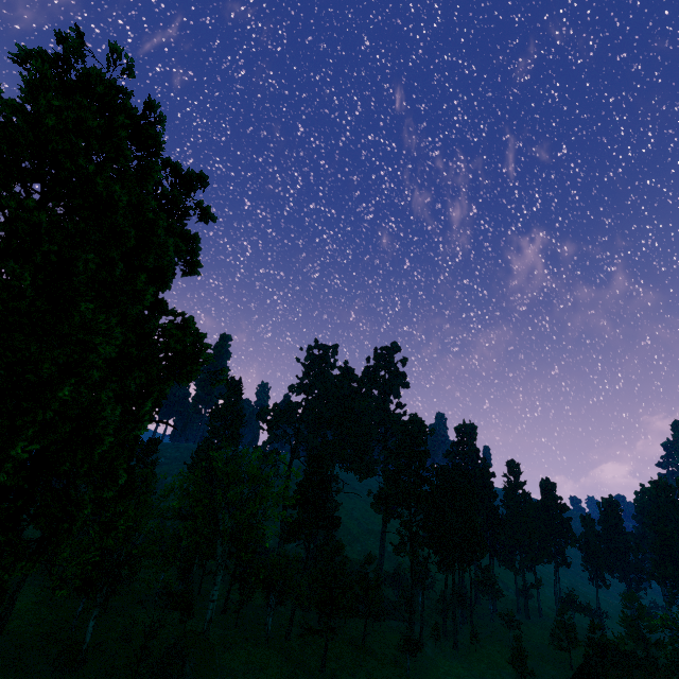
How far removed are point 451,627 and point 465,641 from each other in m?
6.09

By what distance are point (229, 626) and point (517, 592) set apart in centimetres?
6718

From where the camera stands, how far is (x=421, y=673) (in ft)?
154

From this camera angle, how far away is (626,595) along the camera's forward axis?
65.0m

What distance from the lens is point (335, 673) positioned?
41750 millimetres

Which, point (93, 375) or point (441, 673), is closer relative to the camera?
point (93, 375)

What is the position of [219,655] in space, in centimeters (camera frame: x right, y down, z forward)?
(-1358, 3559, 3828)

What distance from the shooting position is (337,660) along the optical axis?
146ft

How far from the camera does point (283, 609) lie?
60.0 meters

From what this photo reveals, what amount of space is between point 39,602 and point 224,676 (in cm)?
3102

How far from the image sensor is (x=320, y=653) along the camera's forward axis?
45312 millimetres

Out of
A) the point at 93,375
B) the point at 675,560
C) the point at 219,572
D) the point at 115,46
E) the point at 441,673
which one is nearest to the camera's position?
the point at 93,375

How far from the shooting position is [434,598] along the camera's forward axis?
78.3 m

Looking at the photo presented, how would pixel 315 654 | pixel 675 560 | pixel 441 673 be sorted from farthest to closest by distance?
pixel 675 560 → pixel 441 673 → pixel 315 654

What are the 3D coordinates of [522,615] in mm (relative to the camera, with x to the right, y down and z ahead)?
(40733, 61513, 75562)

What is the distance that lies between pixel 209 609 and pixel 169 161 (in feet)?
151

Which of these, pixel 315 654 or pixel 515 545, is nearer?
pixel 315 654

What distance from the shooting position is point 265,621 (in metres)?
47.4

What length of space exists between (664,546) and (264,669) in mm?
93023

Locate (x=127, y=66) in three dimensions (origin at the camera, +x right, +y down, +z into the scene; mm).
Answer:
(-7715, -9958, 12375)

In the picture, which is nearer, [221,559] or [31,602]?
[221,559]

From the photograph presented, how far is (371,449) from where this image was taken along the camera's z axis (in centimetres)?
7594

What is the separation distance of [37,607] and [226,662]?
27320 mm
